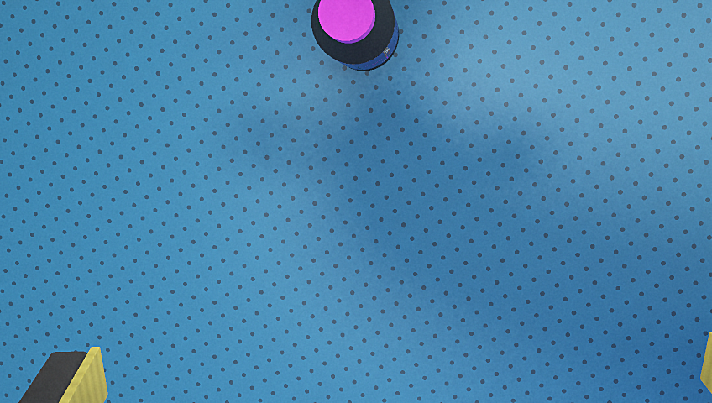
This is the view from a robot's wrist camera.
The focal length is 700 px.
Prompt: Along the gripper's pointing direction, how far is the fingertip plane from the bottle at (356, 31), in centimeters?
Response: Around 28.8 centimeters

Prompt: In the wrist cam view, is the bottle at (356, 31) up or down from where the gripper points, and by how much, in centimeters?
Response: Up 1.3 centimeters

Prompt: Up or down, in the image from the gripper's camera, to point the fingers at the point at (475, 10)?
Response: Up

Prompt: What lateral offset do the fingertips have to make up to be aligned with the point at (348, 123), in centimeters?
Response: Left 0.3 centimeters

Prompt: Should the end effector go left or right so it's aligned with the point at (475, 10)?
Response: Right

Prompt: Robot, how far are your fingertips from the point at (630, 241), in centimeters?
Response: Around 41.1 centimeters

